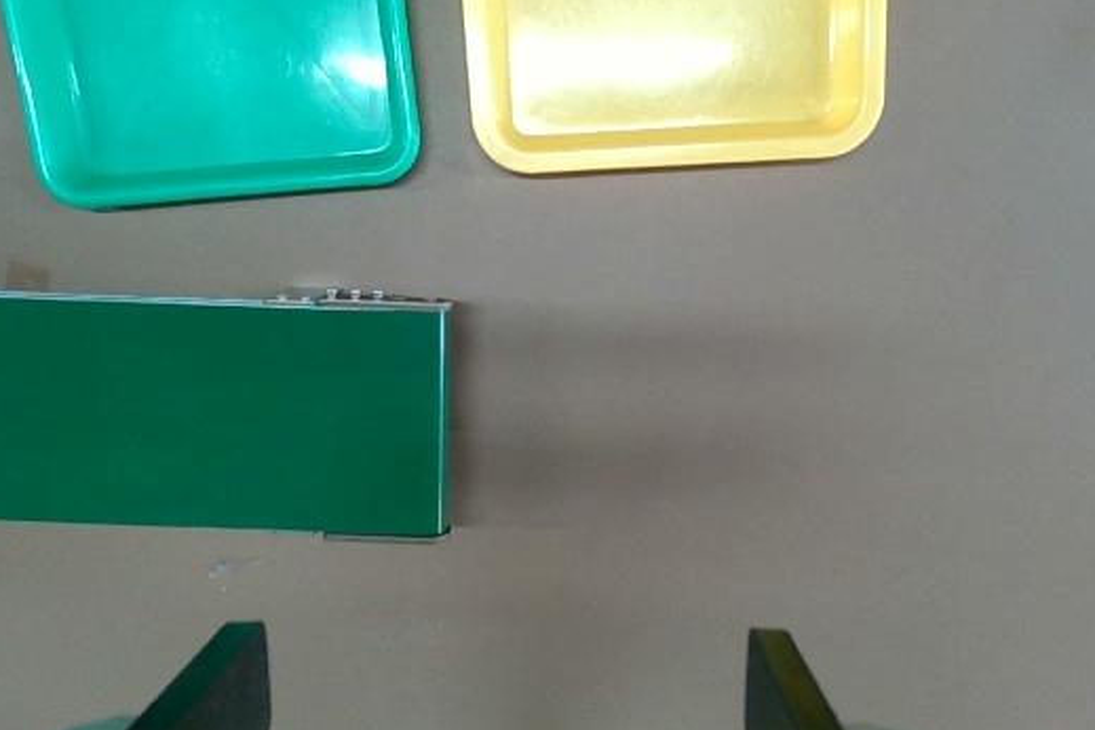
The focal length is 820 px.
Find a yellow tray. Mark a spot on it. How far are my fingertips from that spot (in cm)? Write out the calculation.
Where the fingertips would meet: at (514, 648), depth ≈ 16.4 cm
Yellow tray: at (669, 1), depth ≈ 52.9 cm
Ahead = object depth - fingertip depth = 52.9 - 16.4 = 36.5 cm
Right of the fingertips ≈ 7.7 cm
Down from the fingertips ≈ -28.7 cm
Total distance = sqrt(ahead^2 + right^2 + down^2) = sqrt(36.5^2 + 7.7^2 + (-28.7)^2) = 47.1 cm
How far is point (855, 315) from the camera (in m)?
0.570
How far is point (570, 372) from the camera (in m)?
0.578
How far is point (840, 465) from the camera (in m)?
0.593
